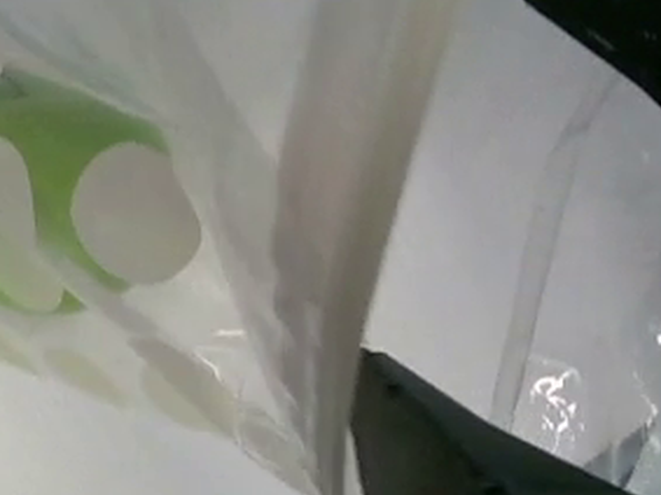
Estimate the camera's range to the spot at pixel (75, 78).
About 312 millimetres.
Estimate the camera's range to the spot at pixel (603, 372).
About 436 millimetres.
Estimate the camera's range to the spot at pixel (643, 421).
About 452 millimetres.
